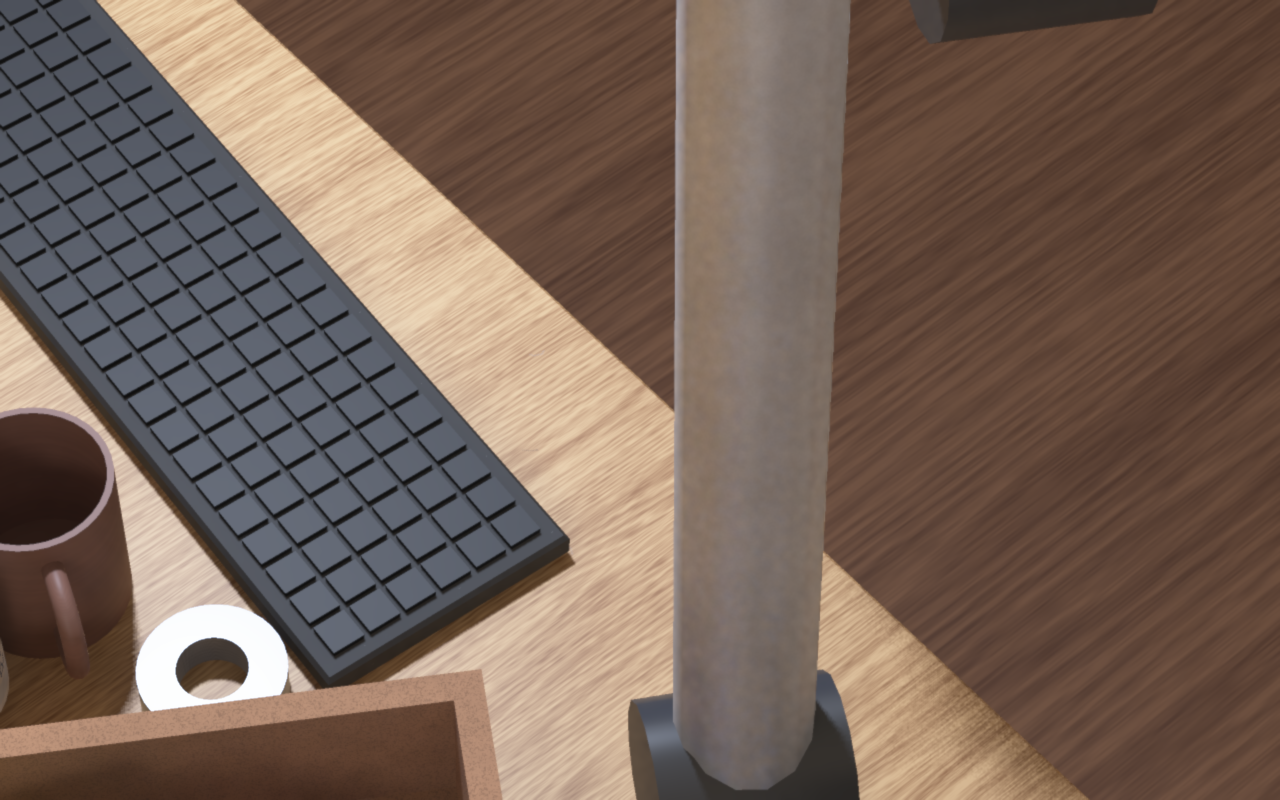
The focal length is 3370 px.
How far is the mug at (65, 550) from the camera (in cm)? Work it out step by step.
Physical size ≈ 11.0 cm
Edges: (65, 669), (66, 413)
Apparent size = √((66 − 65)² + (669 − 413)²) = 256 px
Depth = focal length × physical size / apparent size = 3370 × 11.0 / 256 = 144.8 cm
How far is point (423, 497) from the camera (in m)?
1.515
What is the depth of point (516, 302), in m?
1.603
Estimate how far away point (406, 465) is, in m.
1.525
